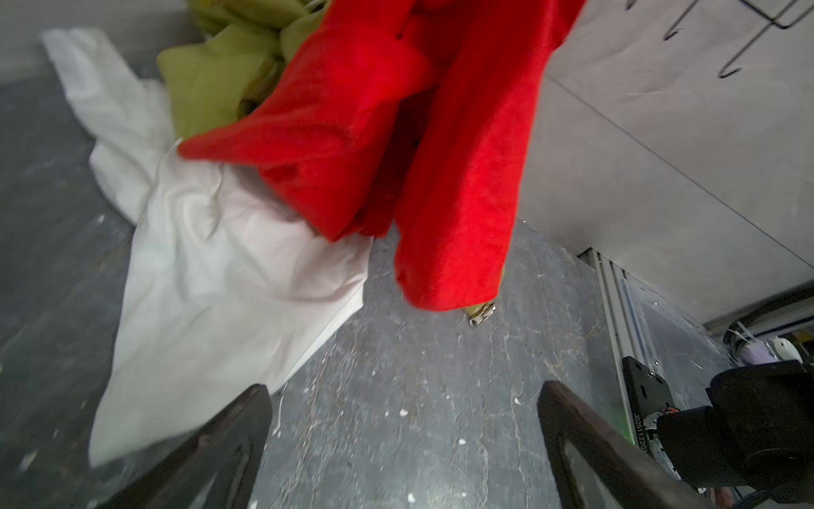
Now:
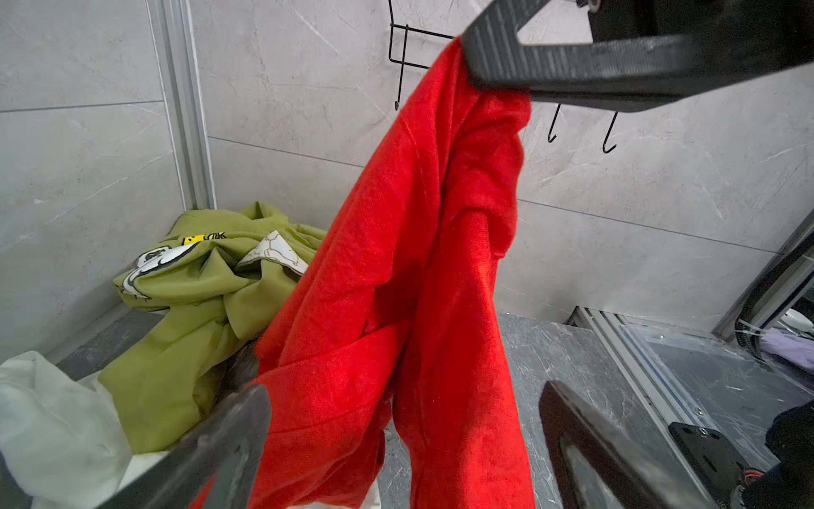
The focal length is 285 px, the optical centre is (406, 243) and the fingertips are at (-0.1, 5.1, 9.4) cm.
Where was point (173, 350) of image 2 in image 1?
[226, 62]
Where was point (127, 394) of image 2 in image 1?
[182, 80]
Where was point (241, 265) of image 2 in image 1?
[309, 5]
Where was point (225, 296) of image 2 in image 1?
[283, 29]
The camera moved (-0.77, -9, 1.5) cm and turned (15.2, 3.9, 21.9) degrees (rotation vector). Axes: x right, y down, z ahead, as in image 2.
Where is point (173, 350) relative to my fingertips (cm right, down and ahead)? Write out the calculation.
In image 1: (226, 62)
Lens distortion: small, but non-square pixels can throw off triangulation
Depth ≈ 23.2 cm
Right of the camera ≈ -19.0 cm
Down from the camera ≈ 8.2 cm
From the fingertips = (right, down, depth) - fingertips = (-19.0, 8.2, 23.2) - (-0.1, 5.1, 9.4) = (-18.9, 3.1, 13.8) cm
Between the fingers? no
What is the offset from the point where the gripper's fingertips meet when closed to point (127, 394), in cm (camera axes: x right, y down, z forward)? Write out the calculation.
In image 1: (182, 80)
Lens distortion: small, but non-square pixels can throw off triangulation
Depth ≈ 21.7 cm
Right of the camera ≈ -21.3 cm
Down from the camera ≈ 10.8 cm
From the fingertips = (right, down, depth) - fingertips = (-21.3, 10.8, 21.7) - (-0.1, 5.1, 9.4) = (-21.2, 5.7, 12.3) cm
Between the fingers? no
